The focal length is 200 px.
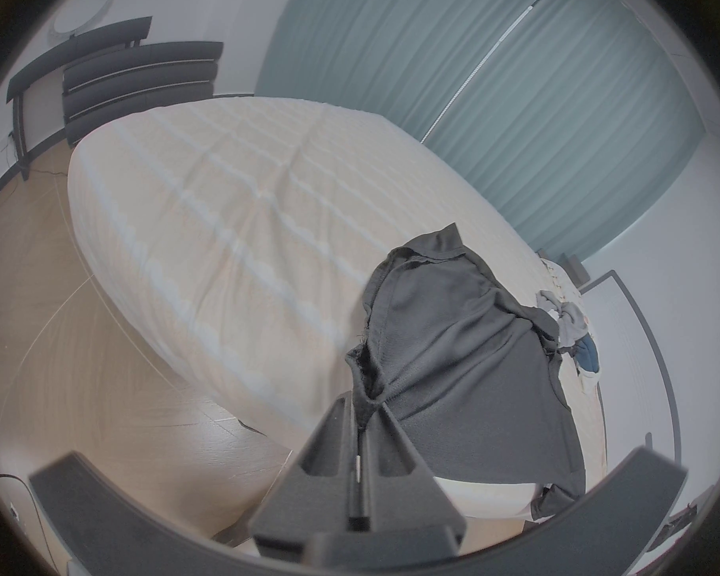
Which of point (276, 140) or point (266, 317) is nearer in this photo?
point (266, 317)

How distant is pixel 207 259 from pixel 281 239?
0.256 ft

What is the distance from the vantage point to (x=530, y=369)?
311mm

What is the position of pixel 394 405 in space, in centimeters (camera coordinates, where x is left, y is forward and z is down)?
(-2.9, 15.6, 9.9)

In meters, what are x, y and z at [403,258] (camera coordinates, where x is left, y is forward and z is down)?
(-0.059, 0.275, -0.041)

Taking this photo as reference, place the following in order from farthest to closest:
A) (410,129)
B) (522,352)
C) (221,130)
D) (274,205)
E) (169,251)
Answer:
1. (410,129)
2. (522,352)
3. (221,130)
4. (274,205)
5. (169,251)

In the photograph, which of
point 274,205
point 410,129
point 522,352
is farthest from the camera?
point 410,129

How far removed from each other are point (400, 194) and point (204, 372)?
1.474 ft

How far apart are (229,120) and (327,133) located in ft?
0.786

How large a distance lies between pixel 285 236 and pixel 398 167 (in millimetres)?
463

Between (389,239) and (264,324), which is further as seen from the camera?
(389,239)

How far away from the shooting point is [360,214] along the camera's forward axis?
0.996 feet

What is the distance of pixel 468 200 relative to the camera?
0.757 meters

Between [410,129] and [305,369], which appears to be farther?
[410,129]

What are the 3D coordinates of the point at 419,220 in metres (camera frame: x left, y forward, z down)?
(-0.120, 0.392, -0.136)

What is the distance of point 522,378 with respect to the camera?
0.283m

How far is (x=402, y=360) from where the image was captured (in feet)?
0.624

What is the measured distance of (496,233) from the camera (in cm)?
71.4

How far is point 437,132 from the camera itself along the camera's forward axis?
119.2cm

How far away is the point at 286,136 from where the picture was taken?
337 mm

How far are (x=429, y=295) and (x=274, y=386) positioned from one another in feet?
0.694

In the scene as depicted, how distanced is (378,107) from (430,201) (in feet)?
4.321

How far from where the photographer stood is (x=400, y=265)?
10.25 inches
